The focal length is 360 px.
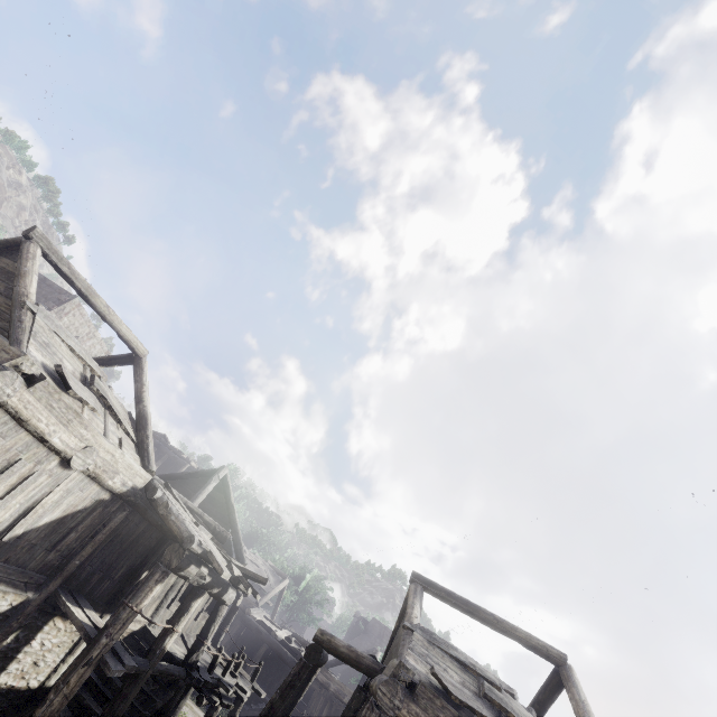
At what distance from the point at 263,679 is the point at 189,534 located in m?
22.5

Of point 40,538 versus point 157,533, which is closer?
point 40,538

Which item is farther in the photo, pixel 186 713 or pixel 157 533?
pixel 186 713

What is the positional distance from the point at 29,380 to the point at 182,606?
7261 mm

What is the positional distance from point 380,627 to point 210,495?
125ft

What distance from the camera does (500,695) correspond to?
8.24 m

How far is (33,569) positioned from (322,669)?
23.6 metres

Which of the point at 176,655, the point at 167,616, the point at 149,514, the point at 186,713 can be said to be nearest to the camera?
the point at 149,514

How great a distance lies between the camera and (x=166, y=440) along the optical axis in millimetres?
36438

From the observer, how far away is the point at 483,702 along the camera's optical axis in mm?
7855

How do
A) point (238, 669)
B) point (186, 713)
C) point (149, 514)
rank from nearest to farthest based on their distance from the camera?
point (149, 514), point (238, 669), point (186, 713)

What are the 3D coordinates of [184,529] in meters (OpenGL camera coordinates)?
(-4.51, -4.42, -9.28)

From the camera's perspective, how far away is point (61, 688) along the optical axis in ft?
23.3

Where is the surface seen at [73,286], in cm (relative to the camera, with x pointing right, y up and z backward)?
(-872, 221, -1096)

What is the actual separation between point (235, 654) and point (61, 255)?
15.2 meters

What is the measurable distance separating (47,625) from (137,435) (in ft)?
15.7

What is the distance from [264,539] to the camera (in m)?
47.3

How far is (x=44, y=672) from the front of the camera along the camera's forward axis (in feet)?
29.6

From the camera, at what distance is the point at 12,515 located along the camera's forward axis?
733cm

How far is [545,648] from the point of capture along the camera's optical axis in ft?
36.5

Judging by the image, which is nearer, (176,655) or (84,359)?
(84,359)

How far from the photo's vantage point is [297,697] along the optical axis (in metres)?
14.0

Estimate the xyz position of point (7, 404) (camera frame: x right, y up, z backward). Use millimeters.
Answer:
(-6529, -864, -6664)
